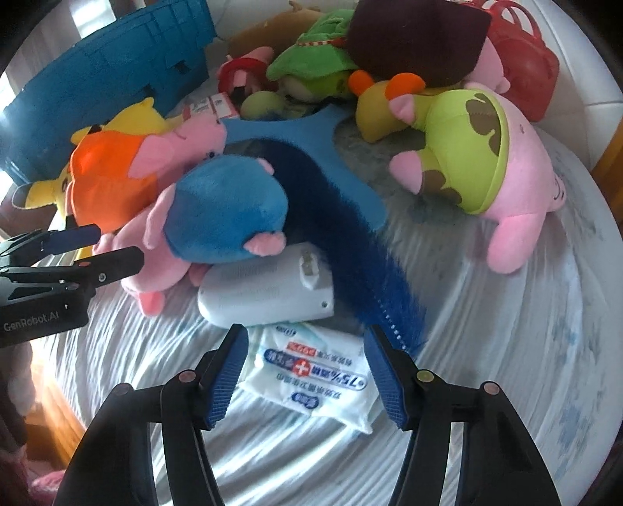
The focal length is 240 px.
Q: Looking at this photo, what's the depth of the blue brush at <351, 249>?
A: 18.3 centimetres
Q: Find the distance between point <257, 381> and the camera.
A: 16.9 centimetres
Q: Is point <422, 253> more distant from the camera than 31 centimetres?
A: No
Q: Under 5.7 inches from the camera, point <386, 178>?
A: No
